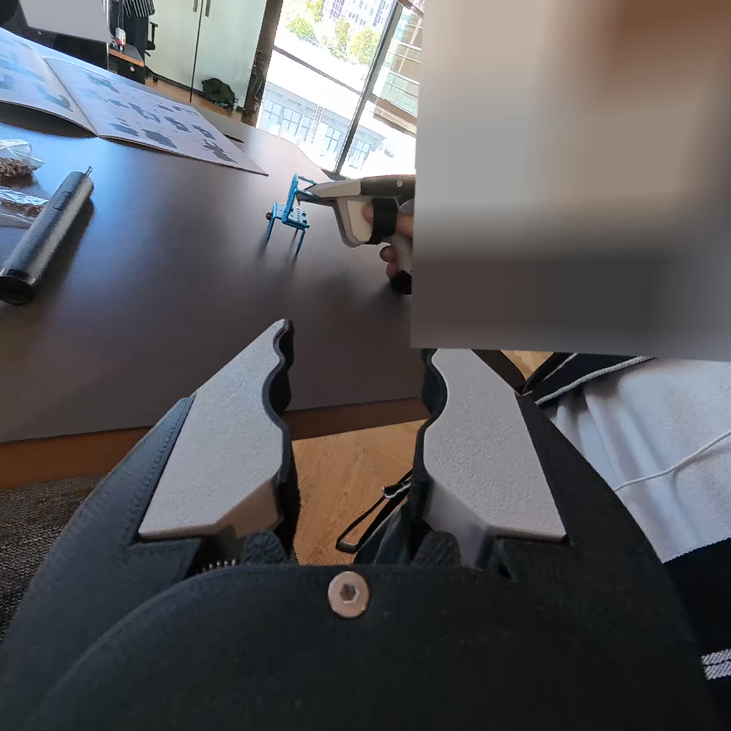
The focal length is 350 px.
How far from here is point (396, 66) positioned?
11.114ft

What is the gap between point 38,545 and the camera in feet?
2.960

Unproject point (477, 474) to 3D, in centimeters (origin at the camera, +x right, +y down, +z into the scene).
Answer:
(2.3, 2.2, 7.3)

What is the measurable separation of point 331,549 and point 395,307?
3.583 feet

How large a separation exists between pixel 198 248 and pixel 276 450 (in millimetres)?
259

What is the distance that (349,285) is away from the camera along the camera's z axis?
345 mm

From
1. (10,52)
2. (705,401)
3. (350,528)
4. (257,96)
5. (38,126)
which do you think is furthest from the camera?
(257,96)

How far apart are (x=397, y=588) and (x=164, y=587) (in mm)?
36

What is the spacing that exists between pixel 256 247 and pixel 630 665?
1.124 feet

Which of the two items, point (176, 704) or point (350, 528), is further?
point (350, 528)

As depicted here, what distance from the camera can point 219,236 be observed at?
307mm

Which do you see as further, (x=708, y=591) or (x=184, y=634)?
(x=708, y=591)

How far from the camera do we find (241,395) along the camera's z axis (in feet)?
0.304

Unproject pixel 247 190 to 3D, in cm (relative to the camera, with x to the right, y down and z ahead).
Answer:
(-14.7, -21.8, 42.2)

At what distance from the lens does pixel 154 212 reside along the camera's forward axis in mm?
291

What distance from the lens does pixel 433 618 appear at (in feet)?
0.162

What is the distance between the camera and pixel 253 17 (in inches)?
115.47

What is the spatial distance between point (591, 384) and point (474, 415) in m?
0.206

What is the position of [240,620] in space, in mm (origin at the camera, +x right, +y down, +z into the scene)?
(-17, 35, 49)

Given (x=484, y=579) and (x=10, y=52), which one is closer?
(x=484, y=579)

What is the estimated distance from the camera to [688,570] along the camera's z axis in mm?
152

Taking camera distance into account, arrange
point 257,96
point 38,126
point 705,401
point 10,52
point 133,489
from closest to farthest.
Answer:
point 133,489
point 705,401
point 38,126
point 10,52
point 257,96
